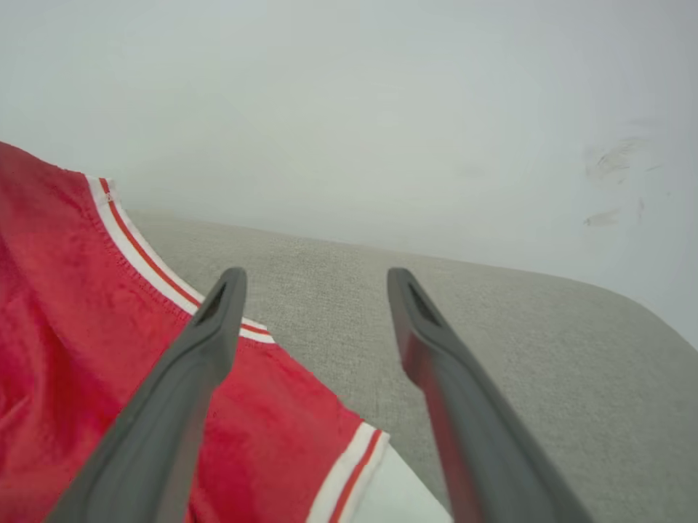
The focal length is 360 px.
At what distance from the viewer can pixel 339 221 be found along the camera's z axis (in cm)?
59.6

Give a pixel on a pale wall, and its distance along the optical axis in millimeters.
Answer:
[357, 110], 510 millimeters

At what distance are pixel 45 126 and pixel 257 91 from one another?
37.7cm

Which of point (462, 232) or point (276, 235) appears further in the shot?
point (462, 232)

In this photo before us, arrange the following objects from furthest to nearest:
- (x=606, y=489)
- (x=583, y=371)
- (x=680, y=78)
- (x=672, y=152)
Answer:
(x=672, y=152)
(x=680, y=78)
(x=583, y=371)
(x=606, y=489)

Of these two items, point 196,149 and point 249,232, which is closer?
point 249,232

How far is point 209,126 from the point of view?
52.4 cm

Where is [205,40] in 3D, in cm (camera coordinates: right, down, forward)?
(-20.0, -31.1, 46.8)

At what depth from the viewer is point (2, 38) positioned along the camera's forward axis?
463mm

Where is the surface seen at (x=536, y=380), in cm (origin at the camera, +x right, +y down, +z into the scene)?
(13.8, 8.8, 27.5)

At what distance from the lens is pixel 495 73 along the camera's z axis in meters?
0.485

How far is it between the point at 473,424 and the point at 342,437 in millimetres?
152

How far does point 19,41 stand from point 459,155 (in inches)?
27.19

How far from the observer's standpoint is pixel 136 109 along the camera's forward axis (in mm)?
514

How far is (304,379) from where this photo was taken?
8.93 inches

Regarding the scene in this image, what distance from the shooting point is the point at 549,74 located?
0.484 m

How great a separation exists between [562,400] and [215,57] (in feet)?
1.837

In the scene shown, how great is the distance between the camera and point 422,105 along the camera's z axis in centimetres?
50.6
